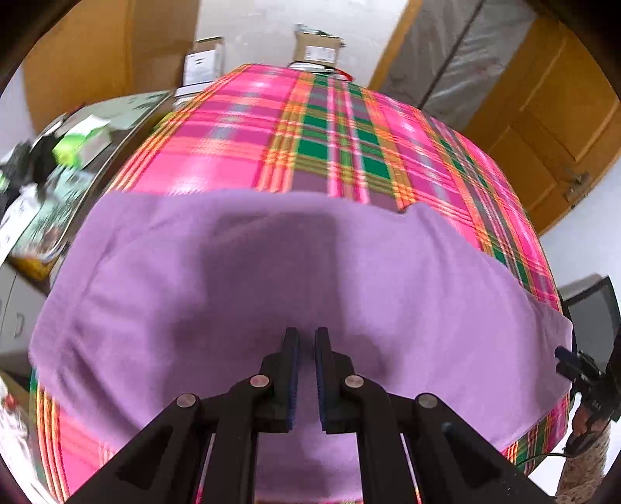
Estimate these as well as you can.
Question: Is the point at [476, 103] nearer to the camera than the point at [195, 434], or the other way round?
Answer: point at [195, 434]

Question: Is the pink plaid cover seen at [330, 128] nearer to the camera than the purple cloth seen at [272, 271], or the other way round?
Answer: purple cloth

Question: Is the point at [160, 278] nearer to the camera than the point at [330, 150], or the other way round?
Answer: point at [160, 278]

